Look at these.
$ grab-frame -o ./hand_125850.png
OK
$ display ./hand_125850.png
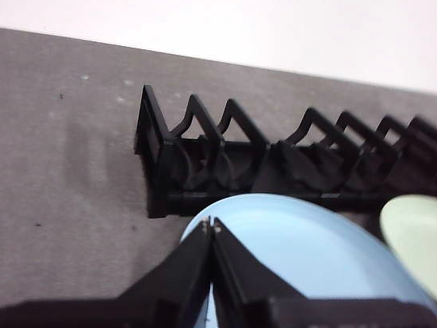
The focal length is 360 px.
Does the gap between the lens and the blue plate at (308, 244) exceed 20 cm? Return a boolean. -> true
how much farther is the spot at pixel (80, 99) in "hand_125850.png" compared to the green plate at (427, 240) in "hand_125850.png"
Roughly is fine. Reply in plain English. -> The spot at pixel (80, 99) in "hand_125850.png" is farther from the camera than the green plate at (427, 240) in "hand_125850.png" by 8 cm.
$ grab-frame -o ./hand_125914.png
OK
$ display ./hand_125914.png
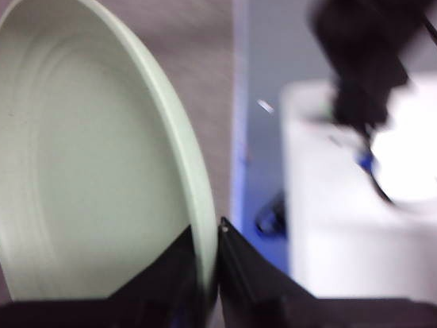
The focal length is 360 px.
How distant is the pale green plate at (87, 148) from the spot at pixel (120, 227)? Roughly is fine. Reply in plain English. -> The vector from the spot at pixel (120, 227) to the pale green plate at (87, 148) has a length of 4 cm.
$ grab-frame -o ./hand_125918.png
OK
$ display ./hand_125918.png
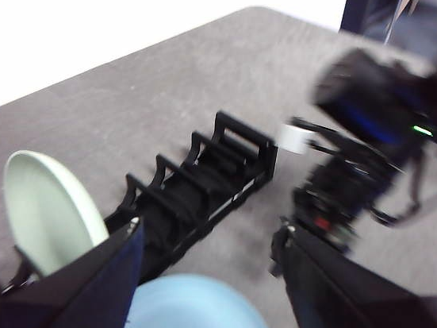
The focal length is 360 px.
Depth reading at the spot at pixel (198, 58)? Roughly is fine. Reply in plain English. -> The distance between the camera and the spot at pixel (198, 58) comes out to 88 cm.
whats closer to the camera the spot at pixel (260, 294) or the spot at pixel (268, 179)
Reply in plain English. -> Of the spot at pixel (260, 294) and the spot at pixel (268, 179), the shallower in depth is the spot at pixel (260, 294).
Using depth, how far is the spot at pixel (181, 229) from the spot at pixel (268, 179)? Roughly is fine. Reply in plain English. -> The real-world distance between the spot at pixel (181, 229) and the spot at pixel (268, 179) is approximately 18 cm.
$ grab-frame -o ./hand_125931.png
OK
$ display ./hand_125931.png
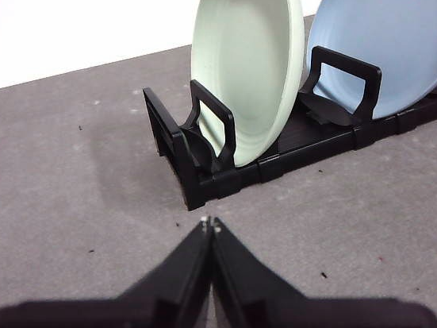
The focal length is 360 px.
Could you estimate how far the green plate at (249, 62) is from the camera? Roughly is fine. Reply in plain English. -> In this image, the depth of the green plate at (249, 62) is roughly 35 cm.
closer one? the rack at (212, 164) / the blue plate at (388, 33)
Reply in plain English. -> Comparing the rack at (212, 164) with the blue plate at (388, 33), the nearer to the camera is the rack.
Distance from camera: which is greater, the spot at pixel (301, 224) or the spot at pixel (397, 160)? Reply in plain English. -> Given the spot at pixel (301, 224) and the spot at pixel (397, 160), the farther one from the lens is the spot at pixel (397, 160).
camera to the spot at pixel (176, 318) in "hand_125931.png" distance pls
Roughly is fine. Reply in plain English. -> The spot at pixel (176, 318) in "hand_125931.png" appears at a camera distance of 7 cm.
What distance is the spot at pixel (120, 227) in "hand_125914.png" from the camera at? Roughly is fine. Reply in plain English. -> The spot at pixel (120, 227) in "hand_125914.png" appears at a camera distance of 17 cm.
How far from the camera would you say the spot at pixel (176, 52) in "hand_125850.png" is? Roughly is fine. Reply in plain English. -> In camera coordinates, the spot at pixel (176, 52) in "hand_125850.png" has a depth of 77 cm.
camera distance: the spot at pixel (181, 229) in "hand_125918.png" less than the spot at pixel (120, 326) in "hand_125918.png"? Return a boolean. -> false
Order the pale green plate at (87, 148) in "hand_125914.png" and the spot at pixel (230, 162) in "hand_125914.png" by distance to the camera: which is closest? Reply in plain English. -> Between the spot at pixel (230, 162) in "hand_125914.png" and the pale green plate at (87, 148) in "hand_125914.png", the nearer to the camera turns out to be the pale green plate at (87, 148) in "hand_125914.png".
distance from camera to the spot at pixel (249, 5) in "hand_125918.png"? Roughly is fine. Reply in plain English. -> The spot at pixel (249, 5) in "hand_125918.png" appears at a camera distance of 114 cm.
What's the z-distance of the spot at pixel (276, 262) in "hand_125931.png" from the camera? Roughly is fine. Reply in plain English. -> The camera depth at the spot at pixel (276, 262) in "hand_125931.png" is 27 cm.
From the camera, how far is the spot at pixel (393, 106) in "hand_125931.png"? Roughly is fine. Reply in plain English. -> Judging by eye, the spot at pixel (393, 106) in "hand_125931.png" is 36 cm from the camera.
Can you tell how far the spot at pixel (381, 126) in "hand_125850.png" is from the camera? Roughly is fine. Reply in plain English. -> The spot at pixel (381, 126) in "hand_125850.png" is at a depth of 50 cm.
